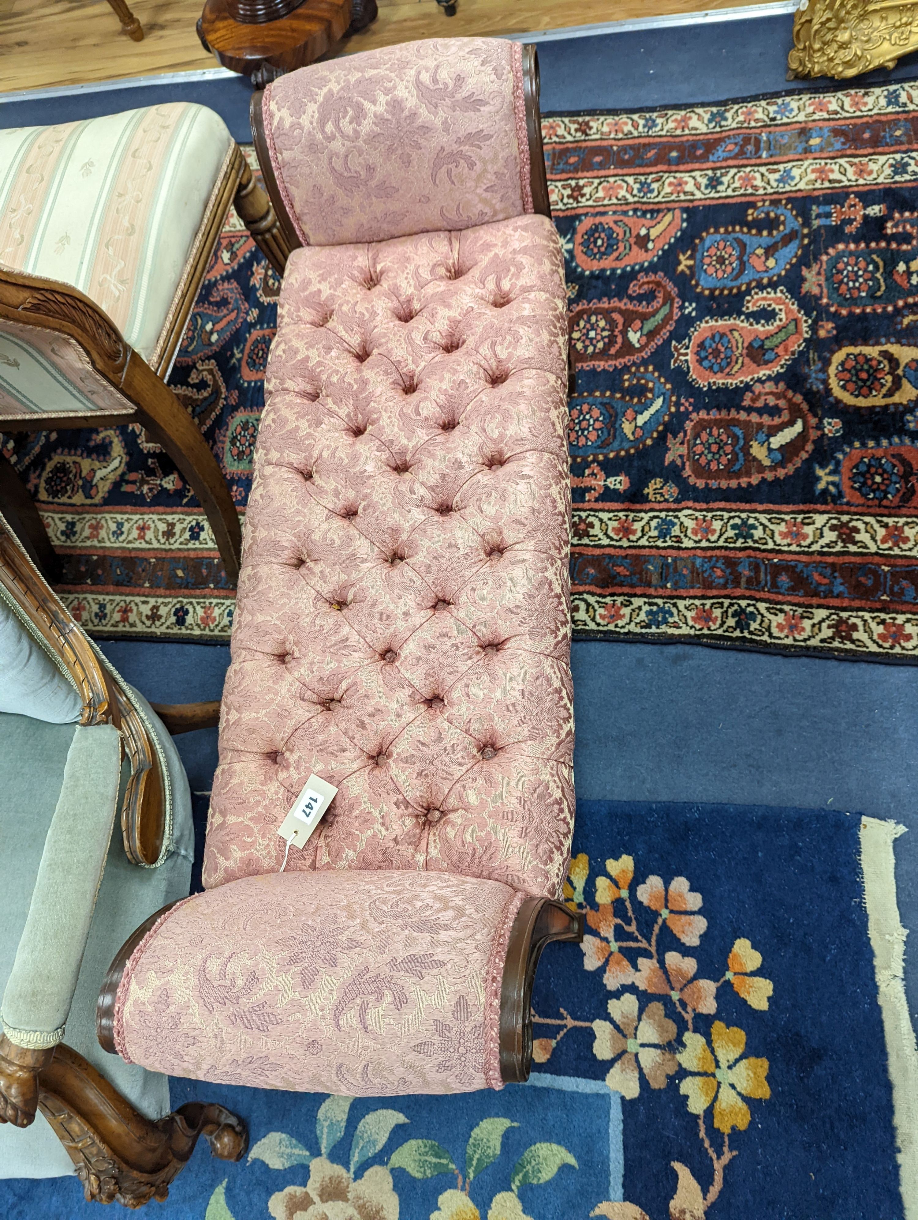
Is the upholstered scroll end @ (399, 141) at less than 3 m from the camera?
Yes

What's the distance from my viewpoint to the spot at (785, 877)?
1.35 m

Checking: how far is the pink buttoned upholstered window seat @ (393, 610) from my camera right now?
1.19 m

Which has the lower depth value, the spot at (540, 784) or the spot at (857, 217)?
The spot at (540, 784)

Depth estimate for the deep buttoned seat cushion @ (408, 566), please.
1.21 m

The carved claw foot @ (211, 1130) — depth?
1.28 m

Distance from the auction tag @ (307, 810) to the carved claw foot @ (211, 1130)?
0.50 m

